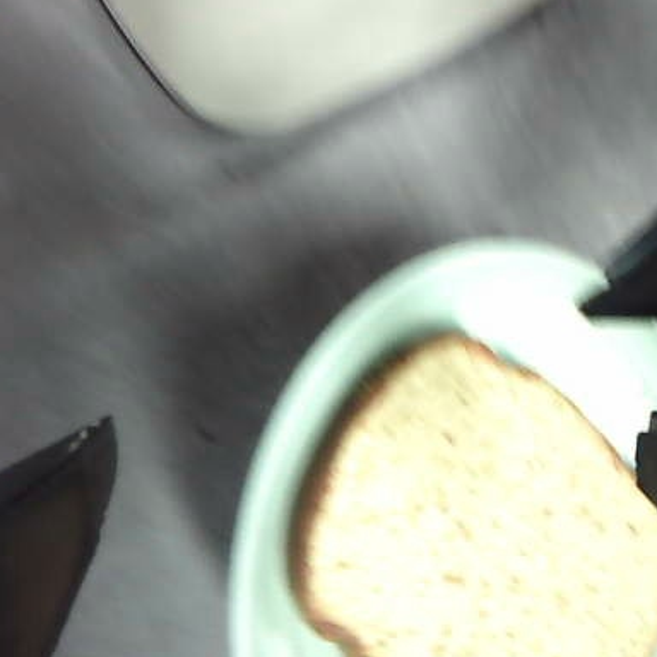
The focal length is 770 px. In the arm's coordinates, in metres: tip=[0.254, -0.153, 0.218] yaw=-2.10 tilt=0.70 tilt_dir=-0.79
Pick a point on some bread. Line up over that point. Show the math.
Bread: pixel (481, 551)
Going straight down, the gripper lands at: (301, 487)
Gap right in the picture ≈ 0.059 m
Gap up in the picture ≈ -0.020 m
Picture right, in the arm's axes = (cos(yaw), sin(yaw)) = (cos(-2.10), sin(-2.10)) = (-0.505, -0.863)
Picture up, in the arm's axes = (-sin(yaw), cos(yaw)) = (0.863, -0.505)
Move = gap right × picture right + gap up × picture up = 0.059 × (-0.505, -0.863) + (-0.020) × (0.863, -0.505) = (-0.047, -0.041) m
Target = tip + move = (0.254, -0.153) + (-0.047, -0.041) = (0.207, -0.194) m
Distance to move = √((-0.047)² + (-0.041)²) = 0.062 m
Already lined up (within 0.02 m)? 0.062 ≥ 0.02, so no
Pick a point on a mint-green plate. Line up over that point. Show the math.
Mint-green plate: pixel (509, 291)
Going straight down, the gripper lands at: (301, 487)
Gap right in the picture ≈ 0.072 m
Gap up in the picture ≈ 0.067 m
Picture right, in the arm's axes = (cos(yaw), sin(yaw)) = (cos(-2.10), sin(-2.10)) = (-0.505, -0.863)
Picture up, in the arm's axes = (-sin(yaw), cos(yaw)) = (0.863, -0.505)
Move = gap right × picture right + gap up × picture up = 0.072 × (-0.505, -0.863) + 0.067 × (0.863, -0.505) = (0.021, -0.096) m
Target = tip + move = (0.254, -0.153) + (0.021, -0.096) = (0.275, -0.249) m
Distance to move = √(0.021² + (-0.096)²) = 0.098 m
Already lined up (within 0.02 m)? 0.098 ≥ 0.02, so no
